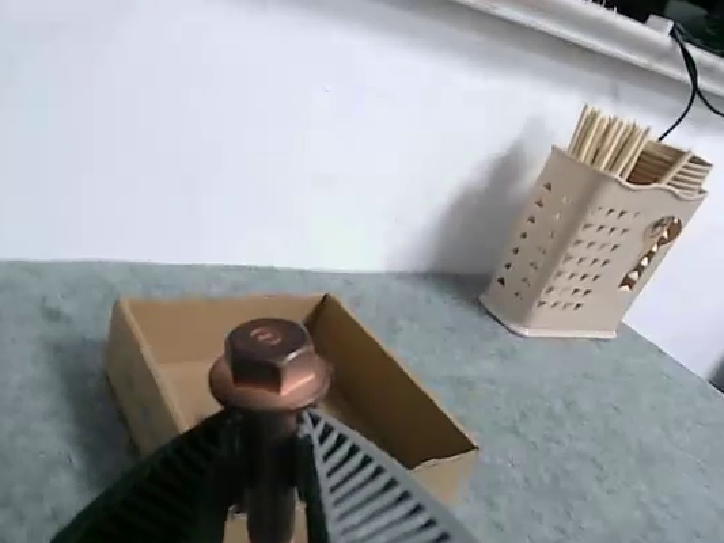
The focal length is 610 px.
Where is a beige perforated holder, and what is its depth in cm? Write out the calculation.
Position in the image: (595, 243)
Endpoints: (547, 335), (624, 181)
Size in the image = sqrt((624 - 547)^2 + (335 - 181)^2) = 172 px
Actual size: about 15.3 cm
Depth = focal length * actual size / size in the image = 610 * 15.3 / 172 = 54.3 cm
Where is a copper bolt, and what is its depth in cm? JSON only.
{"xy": [269, 364], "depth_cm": 11.1}
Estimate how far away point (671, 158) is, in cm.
53.7
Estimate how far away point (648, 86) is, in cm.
61.8
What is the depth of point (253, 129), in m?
0.47
